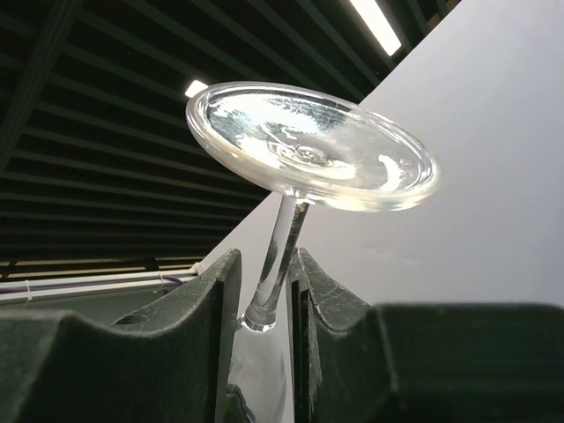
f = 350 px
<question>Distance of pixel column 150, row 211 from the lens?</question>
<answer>8.3 feet.</answer>
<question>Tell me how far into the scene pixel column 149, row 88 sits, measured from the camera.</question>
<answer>5.6 feet.</answer>
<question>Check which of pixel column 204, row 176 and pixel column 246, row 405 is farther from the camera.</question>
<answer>Pixel column 204, row 176.</answer>
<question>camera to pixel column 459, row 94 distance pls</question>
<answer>1.6 feet.</answer>
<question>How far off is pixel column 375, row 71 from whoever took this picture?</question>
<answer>7.8 feet.</answer>
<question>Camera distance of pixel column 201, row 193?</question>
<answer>8.7 feet.</answer>
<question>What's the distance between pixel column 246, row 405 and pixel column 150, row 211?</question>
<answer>8.2 feet.</answer>
